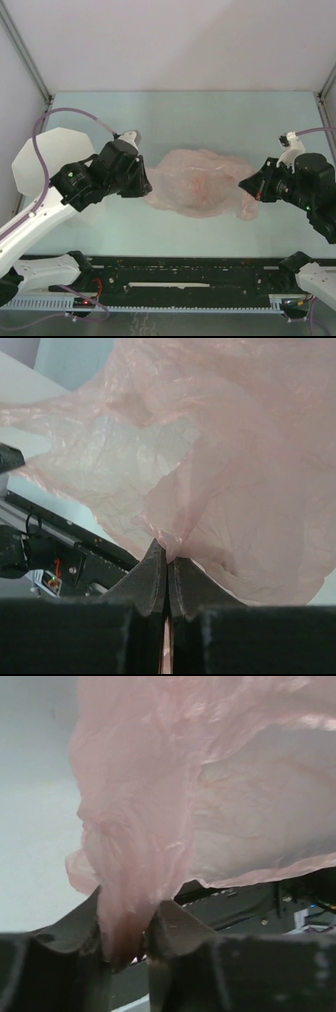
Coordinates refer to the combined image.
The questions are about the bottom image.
Query: Depth to point (28, 808), please. (Unit: mm)
Result: That's 320 mm.
Query: distance from camera to point (194, 902)? (Unit: mm)
Result: Maybe 446 mm.
Query: Quick one: depth of point (2, 824)? (Unit: mm)
Result: That's 311 mm.
